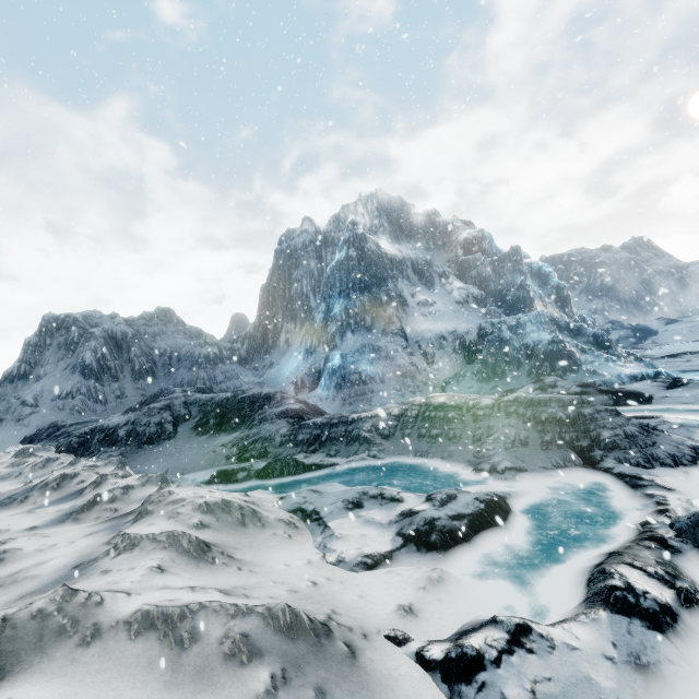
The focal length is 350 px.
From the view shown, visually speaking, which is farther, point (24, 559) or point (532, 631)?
point (24, 559)

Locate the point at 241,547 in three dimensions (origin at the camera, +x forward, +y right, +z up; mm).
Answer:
(5758, -1772, -3266)

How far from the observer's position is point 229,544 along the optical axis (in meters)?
5.77

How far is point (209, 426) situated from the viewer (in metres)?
16.6

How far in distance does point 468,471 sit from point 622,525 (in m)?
3.72

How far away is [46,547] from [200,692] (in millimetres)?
4664

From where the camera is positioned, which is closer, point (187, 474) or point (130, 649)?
point (130, 649)

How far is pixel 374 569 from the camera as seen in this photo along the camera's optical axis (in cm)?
542

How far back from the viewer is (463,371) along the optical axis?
24.9m

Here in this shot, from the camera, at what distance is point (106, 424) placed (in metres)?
17.5

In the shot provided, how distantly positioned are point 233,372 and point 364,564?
101 ft

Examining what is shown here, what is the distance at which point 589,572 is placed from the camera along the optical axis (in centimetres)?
472

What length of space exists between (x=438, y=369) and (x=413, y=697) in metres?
23.7

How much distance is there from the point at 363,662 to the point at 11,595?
176 inches

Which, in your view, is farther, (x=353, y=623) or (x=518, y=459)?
(x=518, y=459)

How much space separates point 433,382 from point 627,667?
73.0 ft

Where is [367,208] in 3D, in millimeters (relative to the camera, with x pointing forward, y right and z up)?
(51000, 2630, 20639)

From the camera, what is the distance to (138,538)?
201 inches

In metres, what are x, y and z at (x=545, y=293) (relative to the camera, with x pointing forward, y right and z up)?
(40.62, 22.79, 6.54)

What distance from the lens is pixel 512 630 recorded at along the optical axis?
3631mm

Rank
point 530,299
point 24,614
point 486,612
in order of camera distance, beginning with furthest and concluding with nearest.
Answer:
point 530,299, point 486,612, point 24,614

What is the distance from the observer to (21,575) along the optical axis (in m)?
4.83

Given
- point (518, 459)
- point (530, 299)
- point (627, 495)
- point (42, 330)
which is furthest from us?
point (530, 299)
